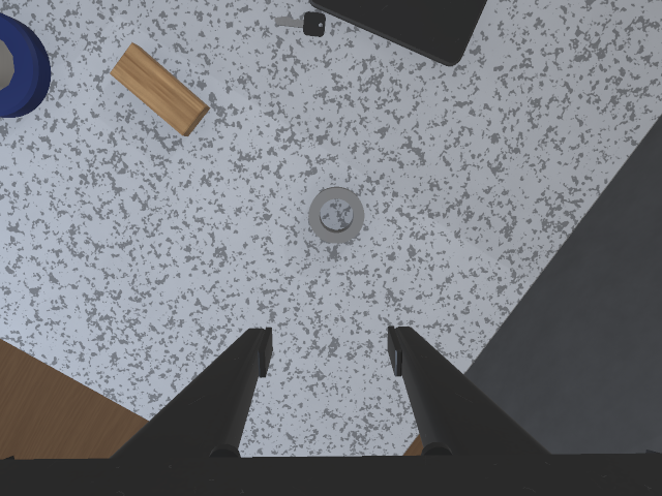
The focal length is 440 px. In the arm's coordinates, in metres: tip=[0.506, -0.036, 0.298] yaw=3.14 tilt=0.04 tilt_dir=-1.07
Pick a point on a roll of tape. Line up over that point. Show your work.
Roll of tape: at (330, 233)
Where the gripper would land: (334, 220)
Error right in the picture: about -0.004 m
Error up in the picture: about -0.010 m
Picture right, in the arm's axes = (cos(yaw), sin(yaw)) = (cos(3.14), sin(3.14)) = (-1.000, 0.002)
Picture up, in the arm's axes = (-sin(yaw), cos(yaw)) = (-0.002, -1.000)
Move = error right * picture right + error up * picture up = -0.004 * (-1.000, 0.002) + (-0.010) * (-0.002, -1.000) = (0.004, 0.010) m
Target = tip + move = (0.506, -0.036) + (0.004, 0.010) = (0.510, -0.026) m
Length of the move = sqrt(0.004^2 + 0.010^2) = 0.011 m
Lined up before the move (within 0.02 m)? 0.011 < 0.02, so yes
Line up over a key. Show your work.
Key: at (305, 24)
Where the gripper would land: (334, 220)
Error right in the picture: about -0.025 m
Error up in the picture: about 0.176 m
Picture right, in the arm's axes = (cos(yaw), sin(yaw)) = (cos(3.14), sin(3.14)) = (-1.000, 0.002)
Picture up, in the arm's axes = (-sin(yaw), cos(yaw)) = (-0.002, -1.000)
Move = error right * picture right + error up * picture up = -0.025 * (-1.000, 0.002) + 0.176 * (-0.002, -1.000) = (0.025, -0.176) m
Target = tip + move = (0.506, -0.036) + (0.025, -0.176) = (0.531, -0.212) m
Length of the move = sqrt(0.025^2 + (-0.176)^2) = 0.178 m
Lined up before the move (within 0.02 m)? 0.178 >= 0.02, so no
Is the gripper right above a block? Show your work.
Block: at (159, 90)
Where the gripper would land: (334, 220)
Error right in the picture: about -0.155 m
Error up in the picture: about 0.119 m
Picture right, in the arm's axes = (cos(yaw), sin(yaw)) = (cos(3.14), sin(3.14)) = (-1.000, 0.002)
Picture up, in the arm's axes = (-sin(yaw), cos(yaw)) = (-0.002, -1.000)
Move = error right * picture right + error up * picture up = -0.155 * (-1.000, 0.002) + 0.119 * (-0.002, -1.000) = (0.155, -0.119) m
Target = tip + move = (0.506, -0.036) + (0.155, -0.119) = (0.661, -0.155) m
Length of the move = sqrt(0.155^2 + (-0.119)^2) = 0.195 m
Lined up (within 0.02 m)? 0.195 >= 0.02, so no
